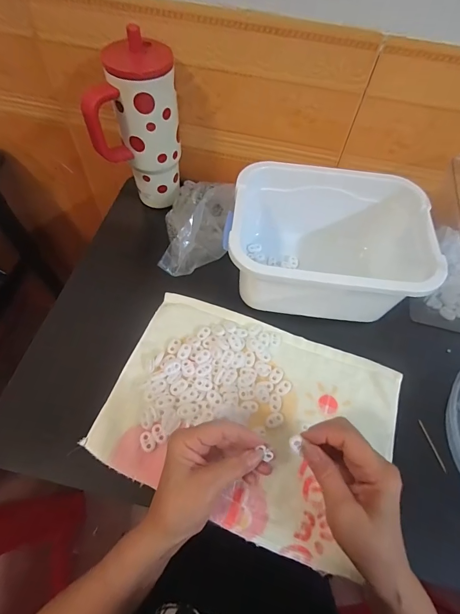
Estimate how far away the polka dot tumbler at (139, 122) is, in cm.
47.5
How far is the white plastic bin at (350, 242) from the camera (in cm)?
45.0
